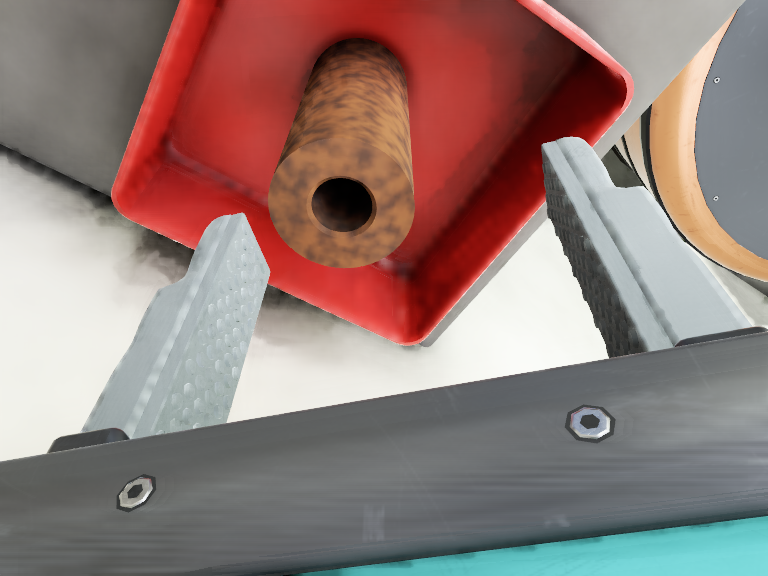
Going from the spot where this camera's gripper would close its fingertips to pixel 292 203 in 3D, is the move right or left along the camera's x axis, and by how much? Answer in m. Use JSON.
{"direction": "left", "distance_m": 0.034}

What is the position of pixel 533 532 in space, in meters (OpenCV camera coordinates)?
(0.013, 0.022, 0.051)

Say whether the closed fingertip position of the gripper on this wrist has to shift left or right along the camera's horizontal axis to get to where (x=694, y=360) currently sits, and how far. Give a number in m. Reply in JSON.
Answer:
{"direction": "right", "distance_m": 0.030}

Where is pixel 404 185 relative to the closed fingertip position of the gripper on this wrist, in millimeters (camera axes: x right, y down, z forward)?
(4, -14, 42)

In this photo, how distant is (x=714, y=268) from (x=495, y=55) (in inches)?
45.79

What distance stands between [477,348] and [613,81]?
26.6cm

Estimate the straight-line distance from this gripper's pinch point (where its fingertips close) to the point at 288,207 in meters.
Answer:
0.060

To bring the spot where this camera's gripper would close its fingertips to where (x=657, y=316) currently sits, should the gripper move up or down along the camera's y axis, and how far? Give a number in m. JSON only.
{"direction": "down", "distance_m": 0.024}

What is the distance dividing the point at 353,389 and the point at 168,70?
205mm

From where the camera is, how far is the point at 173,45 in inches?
8.90

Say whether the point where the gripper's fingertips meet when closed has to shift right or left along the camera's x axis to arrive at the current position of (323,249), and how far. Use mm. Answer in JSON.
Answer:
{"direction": "left", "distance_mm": 25}

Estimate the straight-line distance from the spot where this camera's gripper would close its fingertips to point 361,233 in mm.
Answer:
54

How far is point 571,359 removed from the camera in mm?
555

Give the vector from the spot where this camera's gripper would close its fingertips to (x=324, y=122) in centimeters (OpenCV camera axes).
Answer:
(-2.3, -3.6, 4.5)

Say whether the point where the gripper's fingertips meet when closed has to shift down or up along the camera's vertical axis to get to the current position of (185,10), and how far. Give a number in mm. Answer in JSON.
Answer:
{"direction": "up", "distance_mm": 84}

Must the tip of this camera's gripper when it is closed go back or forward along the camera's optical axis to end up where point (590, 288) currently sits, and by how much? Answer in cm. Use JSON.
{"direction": "back", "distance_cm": 4.0}

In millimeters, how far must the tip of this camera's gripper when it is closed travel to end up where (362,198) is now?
73

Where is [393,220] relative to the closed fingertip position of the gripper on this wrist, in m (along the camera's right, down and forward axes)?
(0.000, -0.004, 0.050)

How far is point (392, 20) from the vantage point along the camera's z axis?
0.279 metres

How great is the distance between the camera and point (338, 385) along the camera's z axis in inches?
13.93
